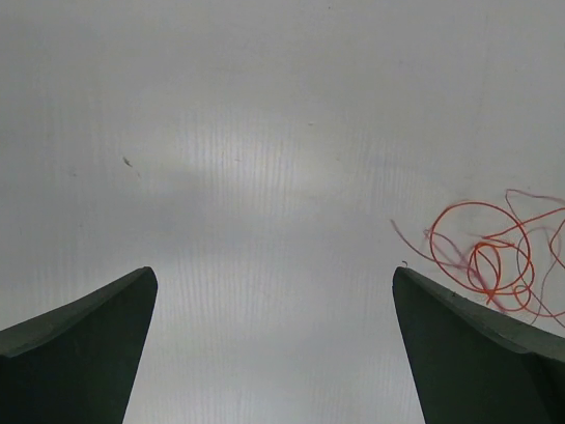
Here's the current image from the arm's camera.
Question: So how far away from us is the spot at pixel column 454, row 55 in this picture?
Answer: Maybe 352 millimetres.

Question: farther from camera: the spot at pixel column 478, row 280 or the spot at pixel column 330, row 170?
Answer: The farther one is the spot at pixel column 478, row 280.

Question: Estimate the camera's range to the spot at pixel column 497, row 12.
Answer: Maybe 361 millimetres.

